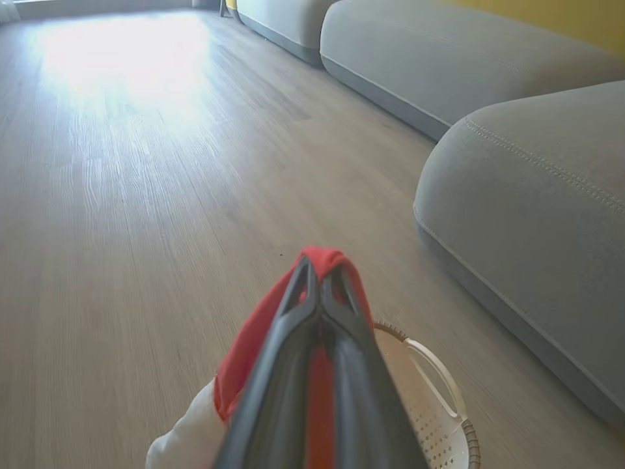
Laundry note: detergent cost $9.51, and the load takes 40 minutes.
Q1. Does the camera see the spot at pixel (293, 140) from a shorter distance than the seat at (566, 228)? Yes or no?
A1. No.

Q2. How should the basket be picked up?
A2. By its handle or rim

Q3. When you look at this photo, can you tell me which of the two, the spot at pixel (157, 414) or the spot at pixel (216, 213), is positioned farther away from the camera that took it?
A3. The spot at pixel (216, 213).

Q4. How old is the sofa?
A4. Can't tell from the photo

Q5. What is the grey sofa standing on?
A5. The wood-look floor

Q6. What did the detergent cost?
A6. $9.51

